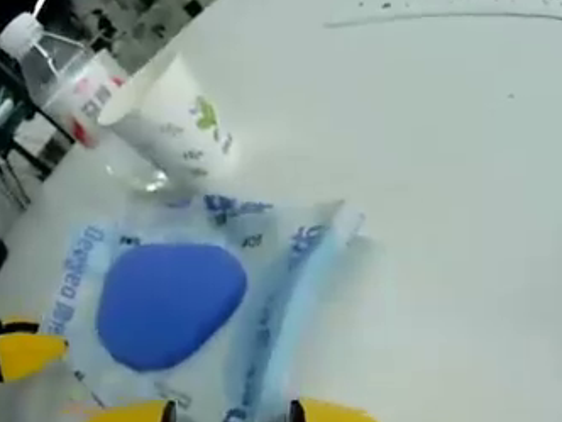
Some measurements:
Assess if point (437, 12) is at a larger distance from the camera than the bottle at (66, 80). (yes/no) yes
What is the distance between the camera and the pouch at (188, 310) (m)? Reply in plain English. The pouch at (188, 310) appears at a camera distance of 0.16m.
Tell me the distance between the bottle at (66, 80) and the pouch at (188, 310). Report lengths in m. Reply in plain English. The bottle at (66, 80) and the pouch at (188, 310) sit about 0.18m from each other.
